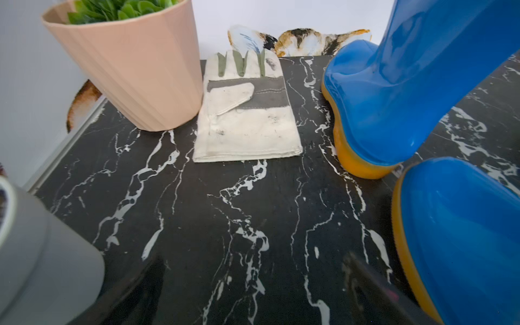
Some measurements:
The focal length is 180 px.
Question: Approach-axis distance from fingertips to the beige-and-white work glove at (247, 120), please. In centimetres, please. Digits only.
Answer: 18.4

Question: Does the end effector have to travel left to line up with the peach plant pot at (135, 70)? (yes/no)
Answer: yes

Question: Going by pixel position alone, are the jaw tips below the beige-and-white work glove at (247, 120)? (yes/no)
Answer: yes

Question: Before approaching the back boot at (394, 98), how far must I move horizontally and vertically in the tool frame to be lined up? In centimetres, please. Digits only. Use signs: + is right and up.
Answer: (+10.7, +6.4)

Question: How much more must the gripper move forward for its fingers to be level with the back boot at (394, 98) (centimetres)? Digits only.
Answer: 8.0

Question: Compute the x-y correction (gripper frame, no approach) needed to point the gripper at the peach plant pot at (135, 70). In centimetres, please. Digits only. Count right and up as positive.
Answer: (-11.4, +8.0)

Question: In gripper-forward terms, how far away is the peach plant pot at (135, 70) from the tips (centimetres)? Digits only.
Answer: 12.9

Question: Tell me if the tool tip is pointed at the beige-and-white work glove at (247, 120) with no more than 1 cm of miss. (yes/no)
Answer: no

